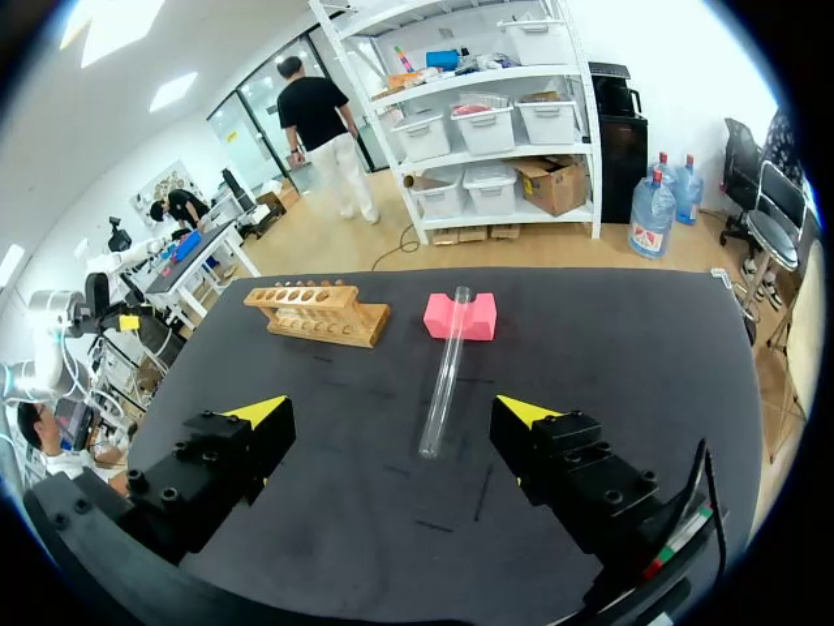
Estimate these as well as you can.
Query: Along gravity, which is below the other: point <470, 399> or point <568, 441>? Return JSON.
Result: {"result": "point <470, 399>"}
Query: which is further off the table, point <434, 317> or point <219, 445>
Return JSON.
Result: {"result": "point <219, 445>"}
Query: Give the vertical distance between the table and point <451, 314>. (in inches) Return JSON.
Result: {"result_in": 1.0}
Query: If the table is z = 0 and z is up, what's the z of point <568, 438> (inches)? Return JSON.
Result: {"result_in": 7.7}
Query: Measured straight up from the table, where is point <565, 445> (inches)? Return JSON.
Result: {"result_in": 7.6}
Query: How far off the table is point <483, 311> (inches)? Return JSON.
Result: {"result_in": 1.5}
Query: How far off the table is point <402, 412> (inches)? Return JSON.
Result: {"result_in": 0.0}
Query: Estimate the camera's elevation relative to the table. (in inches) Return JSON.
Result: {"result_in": 10.8}
